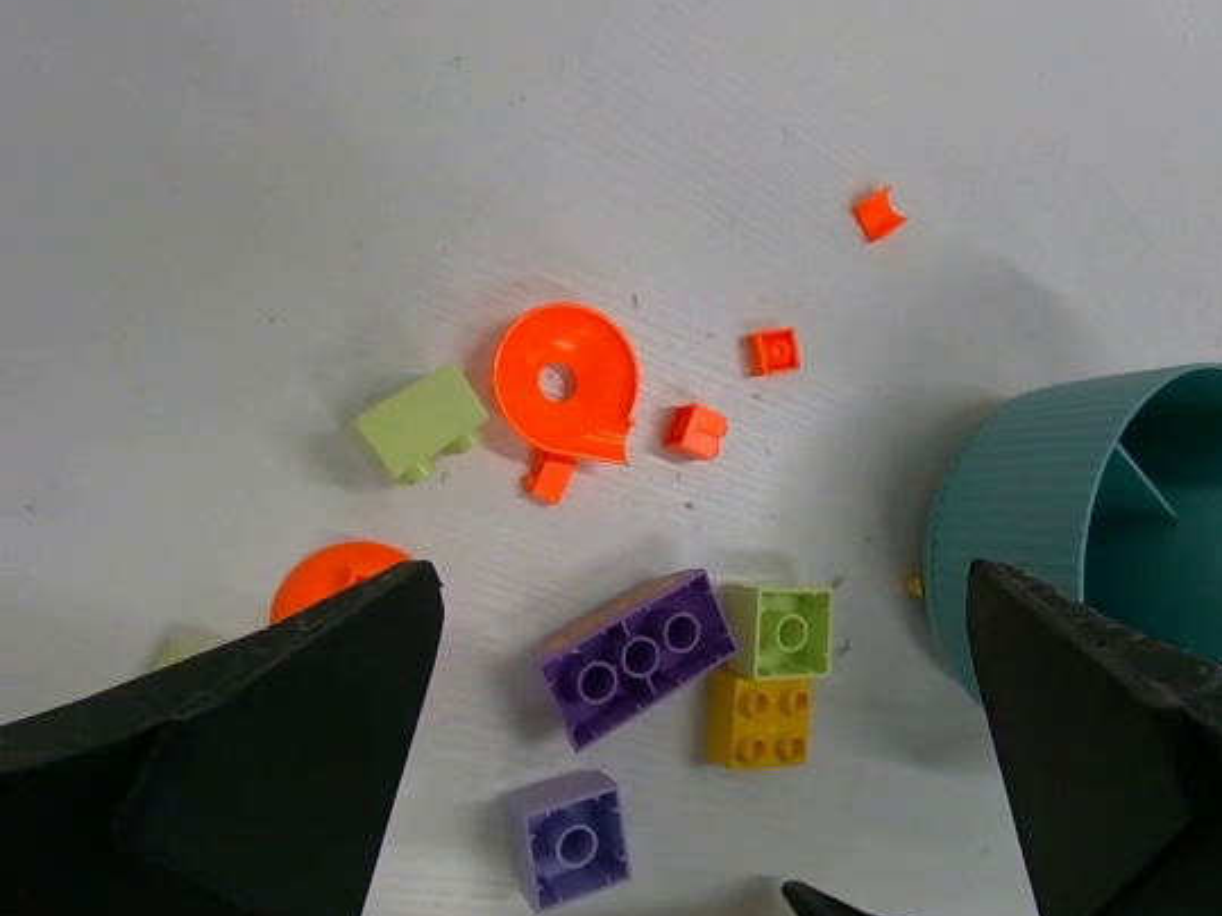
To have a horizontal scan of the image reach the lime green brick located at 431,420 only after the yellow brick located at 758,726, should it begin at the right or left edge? Right.
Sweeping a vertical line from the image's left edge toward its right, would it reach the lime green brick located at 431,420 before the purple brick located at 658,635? Yes.
